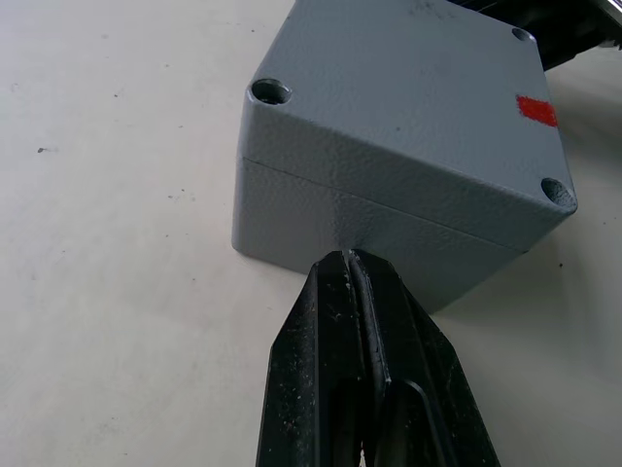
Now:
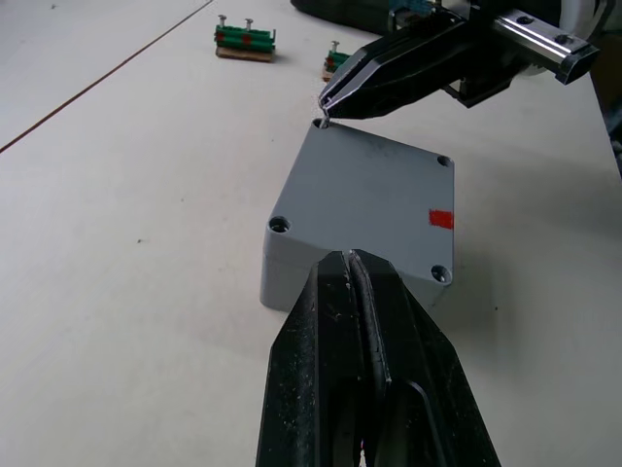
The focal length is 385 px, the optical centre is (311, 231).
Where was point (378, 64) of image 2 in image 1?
out of view
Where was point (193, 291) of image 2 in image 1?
[128, 228]
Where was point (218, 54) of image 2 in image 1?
out of view
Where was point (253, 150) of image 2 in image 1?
[228, 41]
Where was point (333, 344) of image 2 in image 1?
on the gripper
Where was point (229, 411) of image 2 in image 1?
[179, 422]
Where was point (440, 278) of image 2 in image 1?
[555, 200]
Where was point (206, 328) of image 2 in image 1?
[146, 286]
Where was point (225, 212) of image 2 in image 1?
[185, 118]
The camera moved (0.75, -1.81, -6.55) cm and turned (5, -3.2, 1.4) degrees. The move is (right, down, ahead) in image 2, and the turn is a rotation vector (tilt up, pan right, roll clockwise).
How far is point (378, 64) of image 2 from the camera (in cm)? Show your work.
In image 1: out of view, so can't triangulate
Depth ≈ 16.5 cm
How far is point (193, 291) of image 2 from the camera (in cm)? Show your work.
In image 1: (128, 228)
Lens distortion: small
Without the rotation = (128, 228) rotated by (-5, 3.2, -1.4) degrees = (154, 265)
Disparity in x = 154 - 193 = -39 px
Pixels from centre = 154 - 311 = -157 px
Depth = (focal length × move right - pixels from centre × move ahead) / disparity = (385 × 0.75 - (-157) × (-6.55)) / (-39) = (288.75 - 1028.35) / (-39) = -739.6 / (-39) = 19.0 cm
